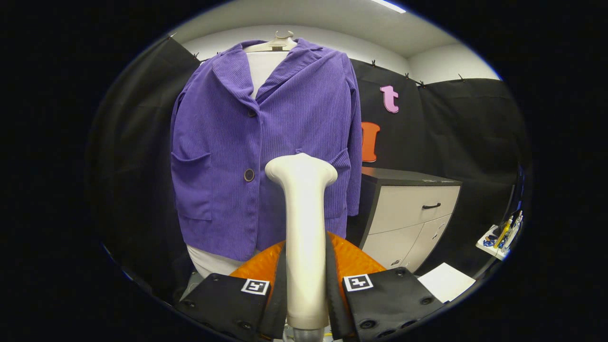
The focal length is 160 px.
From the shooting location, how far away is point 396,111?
1.002m

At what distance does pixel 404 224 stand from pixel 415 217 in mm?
57

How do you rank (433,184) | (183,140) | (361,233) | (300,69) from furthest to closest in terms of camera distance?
1. (433,184)
2. (361,233)
3. (300,69)
4. (183,140)

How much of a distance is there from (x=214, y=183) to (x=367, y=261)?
291 millimetres

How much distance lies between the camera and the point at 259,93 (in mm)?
252

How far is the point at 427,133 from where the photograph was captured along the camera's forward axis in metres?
1.050

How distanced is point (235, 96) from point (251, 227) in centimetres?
28.2

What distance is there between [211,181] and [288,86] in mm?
269

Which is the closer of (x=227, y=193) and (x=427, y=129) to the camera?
(x=227, y=193)

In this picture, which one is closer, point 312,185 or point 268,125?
point 312,185

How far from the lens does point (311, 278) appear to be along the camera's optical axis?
0.084 m

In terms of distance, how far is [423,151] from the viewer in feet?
3.524

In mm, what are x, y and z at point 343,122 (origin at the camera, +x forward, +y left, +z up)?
(291, -73, 126)

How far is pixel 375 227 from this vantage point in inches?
14.48

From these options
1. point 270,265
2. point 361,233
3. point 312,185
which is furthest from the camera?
point 361,233

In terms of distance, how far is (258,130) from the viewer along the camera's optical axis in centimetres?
25.1

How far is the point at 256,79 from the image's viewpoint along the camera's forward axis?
0.853 ft

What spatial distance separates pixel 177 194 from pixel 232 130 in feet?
0.661

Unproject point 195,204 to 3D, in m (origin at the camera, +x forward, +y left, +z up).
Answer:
(0.259, 0.234, -0.065)

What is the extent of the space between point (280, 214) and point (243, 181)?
9.7cm

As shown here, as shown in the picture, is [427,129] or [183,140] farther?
[427,129]

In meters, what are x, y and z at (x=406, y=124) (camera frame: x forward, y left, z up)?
(1.025, -0.821, 0.502)

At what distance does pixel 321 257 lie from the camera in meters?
0.102
